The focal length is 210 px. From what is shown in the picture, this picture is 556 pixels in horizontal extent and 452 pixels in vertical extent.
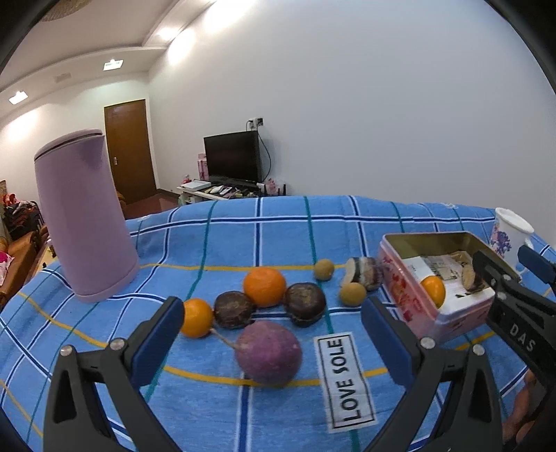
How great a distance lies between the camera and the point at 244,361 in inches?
5.07

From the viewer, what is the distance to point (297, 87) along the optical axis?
50.48 inches

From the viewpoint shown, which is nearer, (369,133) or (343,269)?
(343,269)

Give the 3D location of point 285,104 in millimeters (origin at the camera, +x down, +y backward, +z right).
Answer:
(-1028, -1411, 106)

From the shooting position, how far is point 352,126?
116.3cm

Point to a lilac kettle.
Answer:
[82,216]

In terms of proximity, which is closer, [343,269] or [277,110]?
[343,269]

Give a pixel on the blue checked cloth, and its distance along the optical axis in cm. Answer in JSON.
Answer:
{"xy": [278, 229], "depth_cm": 31.4}

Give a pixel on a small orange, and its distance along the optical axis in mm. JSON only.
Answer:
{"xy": [196, 317], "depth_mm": 180}

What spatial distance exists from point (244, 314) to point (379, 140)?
131.3cm

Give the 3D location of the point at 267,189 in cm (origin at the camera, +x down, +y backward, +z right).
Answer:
(-37.3, -161.4, -3.4)

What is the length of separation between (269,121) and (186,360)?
1.780m

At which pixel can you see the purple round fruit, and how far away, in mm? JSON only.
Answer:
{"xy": [268, 353], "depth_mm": 126}

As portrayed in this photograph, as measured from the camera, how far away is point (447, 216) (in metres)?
0.299

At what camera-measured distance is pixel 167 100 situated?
2589mm

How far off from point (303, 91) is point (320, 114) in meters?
0.234

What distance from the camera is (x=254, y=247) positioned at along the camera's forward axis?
302 millimetres

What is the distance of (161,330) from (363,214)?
320mm

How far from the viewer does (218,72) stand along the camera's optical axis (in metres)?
1.702

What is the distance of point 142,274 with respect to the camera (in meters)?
0.278

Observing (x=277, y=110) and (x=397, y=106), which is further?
(x=277, y=110)
